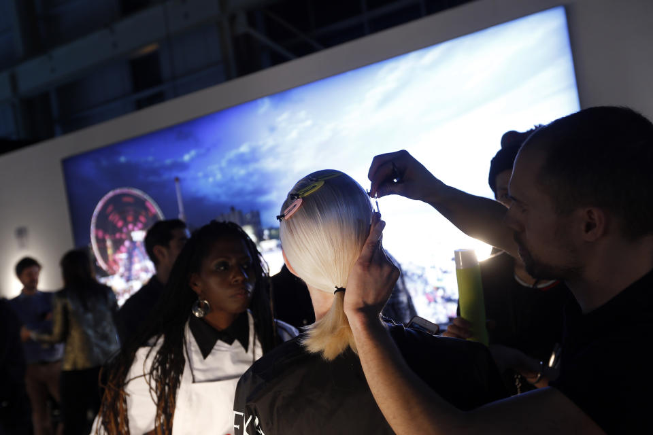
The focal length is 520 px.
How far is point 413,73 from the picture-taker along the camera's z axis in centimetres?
374

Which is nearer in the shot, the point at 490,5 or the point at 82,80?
the point at 490,5

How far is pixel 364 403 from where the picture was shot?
1023 mm

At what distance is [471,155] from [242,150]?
2040 mm

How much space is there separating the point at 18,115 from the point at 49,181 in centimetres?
306

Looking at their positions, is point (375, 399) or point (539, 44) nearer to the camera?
point (375, 399)

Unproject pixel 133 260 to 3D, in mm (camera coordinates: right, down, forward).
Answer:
(-2011, 450, 5383)

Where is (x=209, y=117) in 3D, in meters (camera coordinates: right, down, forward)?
(-1.08, -0.92, 4.73)

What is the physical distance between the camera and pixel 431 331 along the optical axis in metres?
1.12

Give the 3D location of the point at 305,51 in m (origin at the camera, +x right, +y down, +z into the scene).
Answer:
(-0.29, -2.34, 7.28)

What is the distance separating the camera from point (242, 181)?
15.1ft

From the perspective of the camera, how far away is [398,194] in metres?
1.46

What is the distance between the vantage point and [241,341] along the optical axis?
1766 mm

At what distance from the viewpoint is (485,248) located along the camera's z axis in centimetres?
320

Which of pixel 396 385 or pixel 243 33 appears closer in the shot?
pixel 396 385

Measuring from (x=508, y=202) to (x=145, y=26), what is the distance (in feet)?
19.5

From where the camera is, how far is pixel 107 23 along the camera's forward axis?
6.90 metres

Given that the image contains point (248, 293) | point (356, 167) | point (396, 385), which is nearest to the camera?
point (396, 385)

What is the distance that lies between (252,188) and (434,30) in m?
1.99

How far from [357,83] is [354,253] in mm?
3157

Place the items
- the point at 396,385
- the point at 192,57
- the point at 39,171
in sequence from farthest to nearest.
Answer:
the point at 192,57 → the point at 39,171 → the point at 396,385

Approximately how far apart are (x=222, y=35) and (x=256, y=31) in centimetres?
44

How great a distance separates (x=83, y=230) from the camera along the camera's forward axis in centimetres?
570
